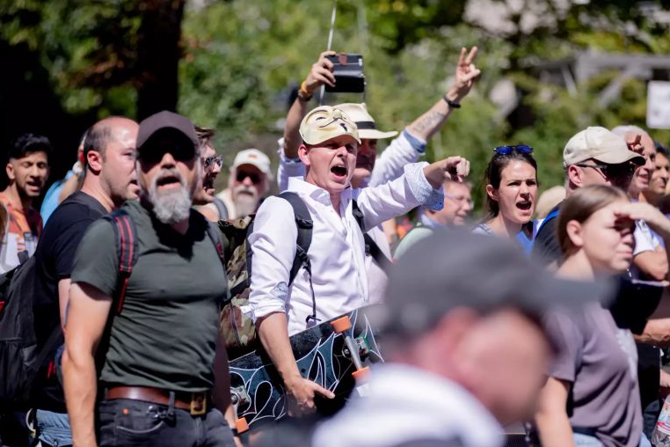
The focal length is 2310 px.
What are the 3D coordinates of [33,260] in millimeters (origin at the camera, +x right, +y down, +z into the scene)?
(-1327, 161, 10177)

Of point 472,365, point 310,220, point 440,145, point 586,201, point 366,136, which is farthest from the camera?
point 440,145

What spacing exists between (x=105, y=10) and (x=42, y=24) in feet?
12.3

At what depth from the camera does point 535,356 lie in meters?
4.76

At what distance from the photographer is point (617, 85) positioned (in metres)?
39.2

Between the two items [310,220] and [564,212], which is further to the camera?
[310,220]

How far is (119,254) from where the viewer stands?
27.3 feet

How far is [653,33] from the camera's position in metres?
41.1

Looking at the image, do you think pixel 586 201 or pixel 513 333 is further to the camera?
pixel 586 201

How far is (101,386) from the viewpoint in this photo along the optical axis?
8.48m

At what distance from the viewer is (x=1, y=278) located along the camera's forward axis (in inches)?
441

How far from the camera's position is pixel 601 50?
136ft

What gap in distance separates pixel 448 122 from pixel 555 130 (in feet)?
8.79

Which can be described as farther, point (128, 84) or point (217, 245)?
point (128, 84)

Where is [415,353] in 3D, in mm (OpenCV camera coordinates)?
(162, 262, 4654)

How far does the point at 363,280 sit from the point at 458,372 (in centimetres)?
642

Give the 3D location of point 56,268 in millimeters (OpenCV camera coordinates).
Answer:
(-1133, 184, 9403)

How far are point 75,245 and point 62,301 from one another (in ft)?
0.83

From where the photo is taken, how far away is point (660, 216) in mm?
7874

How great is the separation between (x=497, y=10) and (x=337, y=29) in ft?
68.2

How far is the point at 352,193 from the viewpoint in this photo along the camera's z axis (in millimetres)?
12532

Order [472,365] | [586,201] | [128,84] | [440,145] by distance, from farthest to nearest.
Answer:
[440,145]
[128,84]
[586,201]
[472,365]

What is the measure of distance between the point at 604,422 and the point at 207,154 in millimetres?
4726
